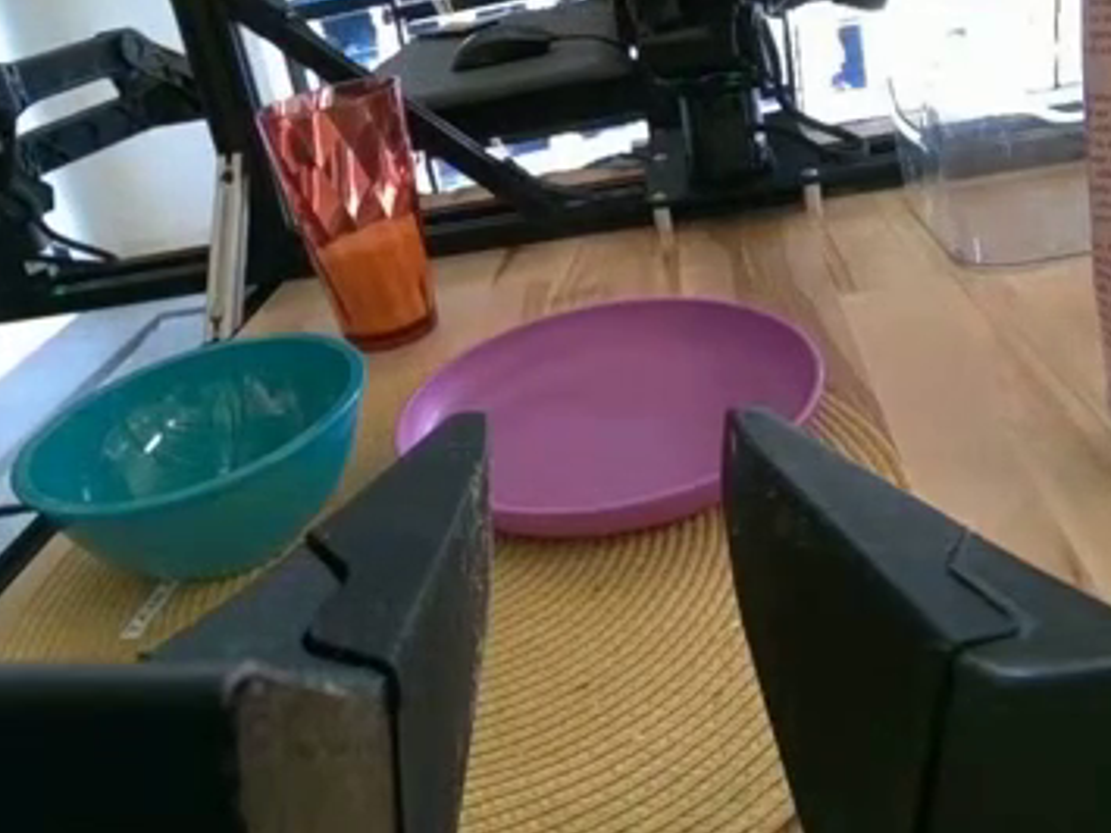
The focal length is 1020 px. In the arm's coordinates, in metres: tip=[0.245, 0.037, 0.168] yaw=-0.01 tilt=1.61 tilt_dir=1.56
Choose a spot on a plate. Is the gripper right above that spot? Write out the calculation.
Plate: pixel (605, 408)
Going straight down, the gripper lands: below the image
Error right in the image: about -0.002 m
Error up in the image: about 0.353 m
Image right, in the arm's axes = (cos(yaw), sin(yaw)) = (cos(-0.01), sin(-0.01)) = (1.000, -0.010)
Image up, in the arm's axes = (-sin(yaw), cos(yaw)) = (0.010, 1.000)
Move = error right * image right + error up * image up = -0.002 * (1.000, -0.010) + 0.353 * (0.010, 1.000) = (0.002, 0.353) m
New position = tip + move = (0.245, 0.037) + (0.002, 0.353) = (0.247, 0.390) m
Distance to move = sqrt(0.002^2 + 0.353^2) = 0.353 m
Lined up (within 0.02 m)? 0.353 >= 0.02, so no
